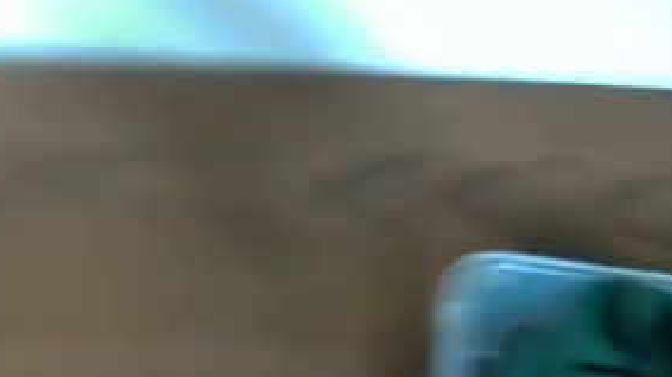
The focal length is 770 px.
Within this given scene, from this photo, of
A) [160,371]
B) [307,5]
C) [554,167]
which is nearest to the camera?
[160,371]

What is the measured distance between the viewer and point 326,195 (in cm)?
56.4

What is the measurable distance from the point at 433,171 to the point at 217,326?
19.6 centimetres

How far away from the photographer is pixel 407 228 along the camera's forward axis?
55.7cm

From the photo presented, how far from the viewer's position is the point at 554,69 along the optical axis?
0.612 m

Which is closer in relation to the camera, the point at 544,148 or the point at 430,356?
the point at 430,356

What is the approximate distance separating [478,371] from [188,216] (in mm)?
240

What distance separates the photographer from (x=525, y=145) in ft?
1.957

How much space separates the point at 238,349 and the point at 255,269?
5.7 cm

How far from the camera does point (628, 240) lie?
1.865 ft

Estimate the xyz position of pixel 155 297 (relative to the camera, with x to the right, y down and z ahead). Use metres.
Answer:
(-0.122, 0.074, 0.519)

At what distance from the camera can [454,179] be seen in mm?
579

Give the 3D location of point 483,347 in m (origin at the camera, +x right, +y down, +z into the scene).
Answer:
(0.077, 0.084, 0.410)

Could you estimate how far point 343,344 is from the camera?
0.516 metres

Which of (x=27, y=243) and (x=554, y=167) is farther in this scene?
(x=554, y=167)

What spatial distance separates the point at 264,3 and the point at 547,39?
8.37 inches

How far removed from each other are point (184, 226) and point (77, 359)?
4.48 inches

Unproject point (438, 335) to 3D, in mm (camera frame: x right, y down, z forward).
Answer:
(68, 99, 524)

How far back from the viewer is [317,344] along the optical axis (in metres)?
0.515

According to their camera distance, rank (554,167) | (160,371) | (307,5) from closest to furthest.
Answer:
1. (160,371)
2. (307,5)
3. (554,167)

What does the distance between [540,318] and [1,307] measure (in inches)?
13.57

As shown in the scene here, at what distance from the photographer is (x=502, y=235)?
56.2 centimetres

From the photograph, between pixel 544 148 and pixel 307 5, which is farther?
pixel 544 148
